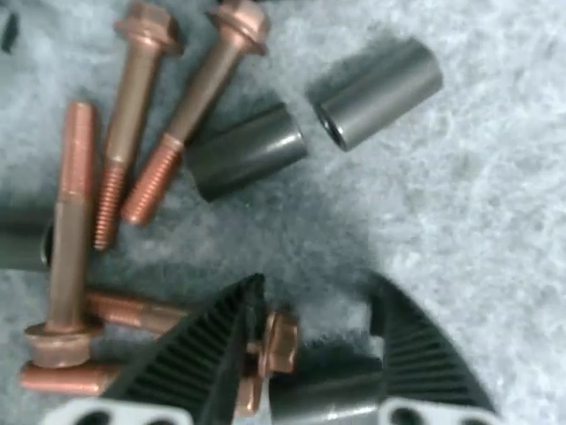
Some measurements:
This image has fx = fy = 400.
distance between the surface at <248, 81> and the surface at <7, 73>: 7.7 cm
the surface at <478, 235> range from camera: 12.1 cm
lens-to-surface at <248, 81> distance: 12.4 cm
the surface at <7, 73> distance from viewpoint: 12.7 cm
camera range to the surface at <102, 149>: 12.5 cm
distance camera to the surface at <468, 249>: 12.1 cm
depth at the surface at <381, 298>: 11.4 cm
